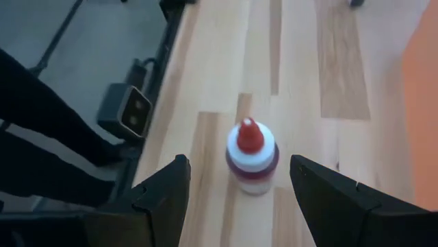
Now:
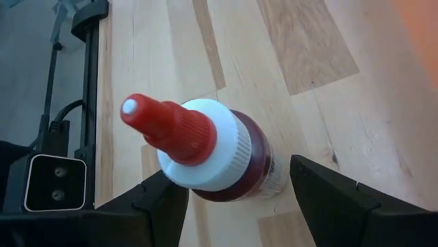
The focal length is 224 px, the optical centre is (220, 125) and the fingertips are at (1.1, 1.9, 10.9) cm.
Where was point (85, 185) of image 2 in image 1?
[147, 122]
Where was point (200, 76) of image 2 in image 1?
[261, 80]
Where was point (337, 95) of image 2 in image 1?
[352, 128]
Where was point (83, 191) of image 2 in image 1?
[144, 125]
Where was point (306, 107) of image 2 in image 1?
[329, 128]
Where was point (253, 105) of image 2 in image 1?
[294, 114]
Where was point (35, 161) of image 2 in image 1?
[132, 91]
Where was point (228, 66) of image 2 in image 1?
[284, 83]
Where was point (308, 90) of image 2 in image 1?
[334, 118]
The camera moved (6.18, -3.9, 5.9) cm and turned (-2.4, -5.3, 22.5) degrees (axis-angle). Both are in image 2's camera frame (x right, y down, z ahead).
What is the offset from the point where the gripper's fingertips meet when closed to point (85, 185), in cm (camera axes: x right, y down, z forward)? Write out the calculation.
In image 1: (147, 122)
Lens distortion: small
Without the rotation = (147, 122) rotated by (2.4, 5.3, -22.5) degrees = (171, 137)
Disparity in x = 171 − 85 = 86 px
Pixels from centre = 171 − 220 = -49 px
Depth = (focal length × move right − pixels from centre × move ahead) ÷ disparity = (224 × 6.18 − (-49) × 5.9) ÷ 86 = (1384.32 − (-289.1)) ÷ 86 = 1673.42 ÷ 86 = 19.5 cm
Right of the camera ≈ -11.9 cm
Down from the camera ≈ 5.3 cm
Offset = (right, down, depth) − fingertips = (-11.9, 5.3, 19.5) − (1.1, 1.9, 10.9) = (-13.0, 3.4, 8.6) cm
Is that point where the fingertips would close? no
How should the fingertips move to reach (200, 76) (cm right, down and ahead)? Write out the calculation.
In image 1: (261, 80)
Lens distortion: small
Without the rotation = (261, 80) rotated by (2.4, 5.3, -22.5) degrees = (260, 53)
Disparity in x = 260 − 200 = 60 px
Pixels from centre = 260 − 220 = 40 px
Depth = (focal length × move right − pixels from centre × move ahead) ÷ disparity = (224 × 6.18 − 40 × 5.9) ÷ 60 = (1384.32 − 236) ÷ 60 = 1148.32 ÷ 60 = 19.1 cm
Right of the camera = (x − centre x) × depth ÷ focal length = (200 − 220) × 19.1 ÷ 224 = -1.7 cm
Down from the camera = (y − centre y) × depth ÷ focal length = (76 − 125) × 19.1 ÷ 224 = -4.2 cm
Offset = (right, down, depth) − fingertips = (-1.7, -4.2, 19.1) − (1.1, 1.9, 10.9) = (-2.8, -6.1, 8.2) cm
Is that point where the fingertips would close? no
